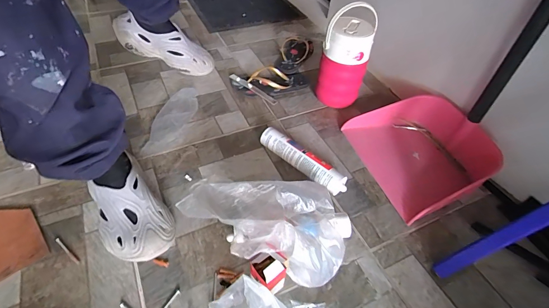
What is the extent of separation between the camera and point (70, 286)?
0.525m

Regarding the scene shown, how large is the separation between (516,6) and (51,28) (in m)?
0.742

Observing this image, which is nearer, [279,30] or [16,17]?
[16,17]

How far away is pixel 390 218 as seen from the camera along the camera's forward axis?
669 millimetres

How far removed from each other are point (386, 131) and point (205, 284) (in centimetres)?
58.7

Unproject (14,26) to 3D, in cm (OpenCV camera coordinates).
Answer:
(-25.8, -12.7, 31.1)

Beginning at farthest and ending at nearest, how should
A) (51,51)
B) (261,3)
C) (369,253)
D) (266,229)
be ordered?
(261,3) > (369,253) > (266,229) > (51,51)

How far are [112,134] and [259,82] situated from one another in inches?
19.57

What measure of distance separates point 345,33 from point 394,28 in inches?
9.71

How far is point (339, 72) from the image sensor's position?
79.2cm

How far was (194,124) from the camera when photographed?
809 mm

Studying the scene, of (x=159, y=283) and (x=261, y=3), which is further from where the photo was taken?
(x=261, y=3)

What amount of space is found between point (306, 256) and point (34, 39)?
1.371 feet

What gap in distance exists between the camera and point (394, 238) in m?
0.632

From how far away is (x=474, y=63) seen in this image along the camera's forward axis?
705 mm

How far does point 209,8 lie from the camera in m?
1.310

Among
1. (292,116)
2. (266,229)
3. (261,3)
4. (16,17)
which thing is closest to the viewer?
(16,17)

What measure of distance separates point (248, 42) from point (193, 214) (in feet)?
2.587

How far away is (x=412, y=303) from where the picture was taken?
545mm

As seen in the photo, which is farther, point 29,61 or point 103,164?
point 103,164

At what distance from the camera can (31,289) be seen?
0.519 m

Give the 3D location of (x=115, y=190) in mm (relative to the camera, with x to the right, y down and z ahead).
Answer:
(-288, 66, 567)

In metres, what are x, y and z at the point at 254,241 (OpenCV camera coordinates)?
(-0.029, 0.130, 0.464)
